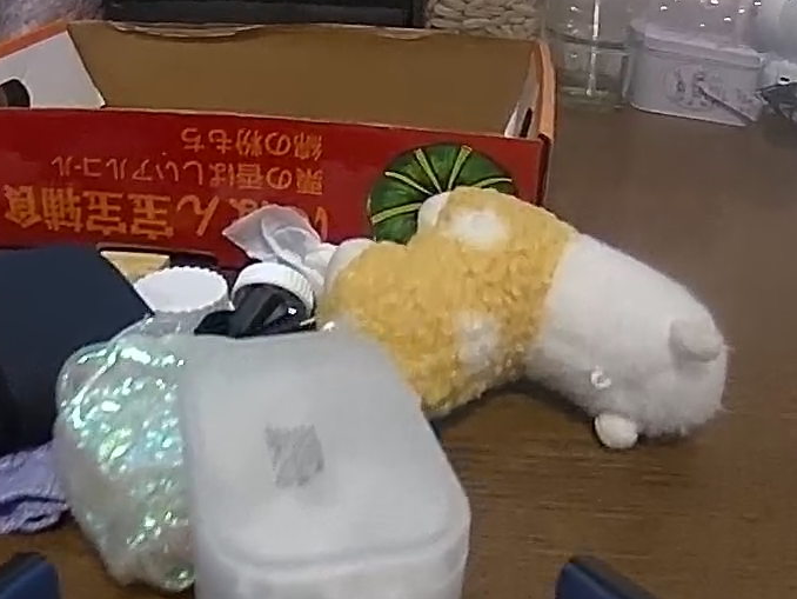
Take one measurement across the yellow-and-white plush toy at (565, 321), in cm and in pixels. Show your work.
Actual span ≈ 13.0 cm
Endpoints: (324, 277), (727, 351)
Apparent span = √((727 - 324)² + (351 - 277)²) = 410 px
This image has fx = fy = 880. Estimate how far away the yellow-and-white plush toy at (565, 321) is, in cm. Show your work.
Distance = focal length × actual span / apparent span = 880 × 13.0 / 410 = 27.9 cm
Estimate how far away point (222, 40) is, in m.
0.554
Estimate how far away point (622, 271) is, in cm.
28.2
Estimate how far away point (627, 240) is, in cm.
42.8
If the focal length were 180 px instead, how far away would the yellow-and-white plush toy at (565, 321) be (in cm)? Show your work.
Distance = focal length × actual span / apparent span = 180 × 13.0 / 410 = 5.7 cm
